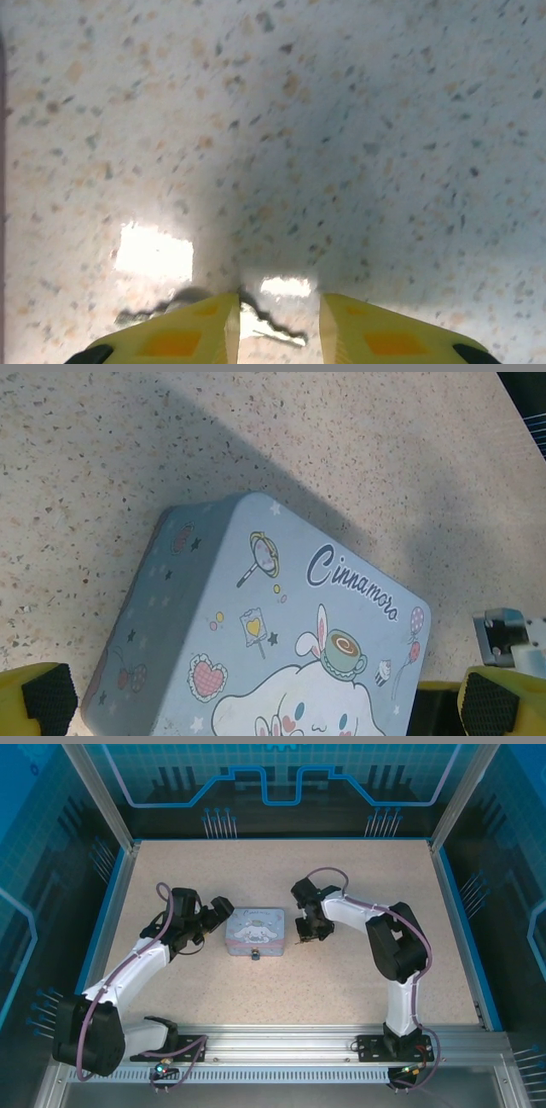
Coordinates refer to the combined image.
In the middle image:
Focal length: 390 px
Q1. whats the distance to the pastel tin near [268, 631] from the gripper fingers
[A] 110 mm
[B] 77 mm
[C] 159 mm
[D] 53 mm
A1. B

